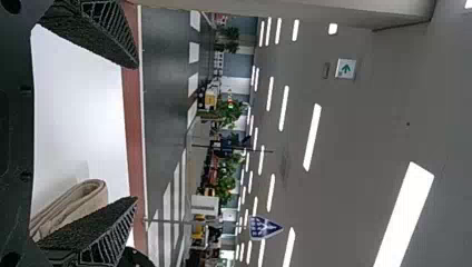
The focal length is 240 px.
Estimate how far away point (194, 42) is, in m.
6.964
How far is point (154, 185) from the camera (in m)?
3.953
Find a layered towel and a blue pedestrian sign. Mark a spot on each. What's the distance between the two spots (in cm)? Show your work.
Layered towel: at (84, 198), depth ≈ 40.3 cm
Blue pedestrian sign: at (264, 228), depth ≈ 347.5 cm
Offset across the image ≈ 144.0 cm
Depth offset = 347.5 - 40.3 = 307.2 cm
Straight-line distance = sqrt(offset across the image^2 + depth offset^2) = sqrt(144.0^2 + 307.2^2) = 339.3 cm
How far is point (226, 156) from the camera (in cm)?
1199.5
